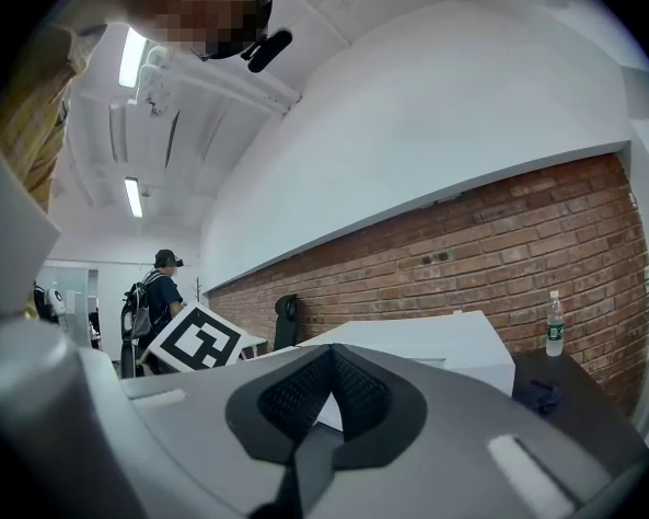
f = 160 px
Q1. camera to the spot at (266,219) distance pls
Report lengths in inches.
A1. 51.4 in

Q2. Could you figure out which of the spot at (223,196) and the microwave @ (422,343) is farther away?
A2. the spot at (223,196)

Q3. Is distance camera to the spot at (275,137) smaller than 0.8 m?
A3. no

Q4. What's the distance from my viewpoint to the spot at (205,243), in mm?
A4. 3392 mm

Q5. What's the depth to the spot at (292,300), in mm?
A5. 1086 mm

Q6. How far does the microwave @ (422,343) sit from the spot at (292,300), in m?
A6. 0.918 m

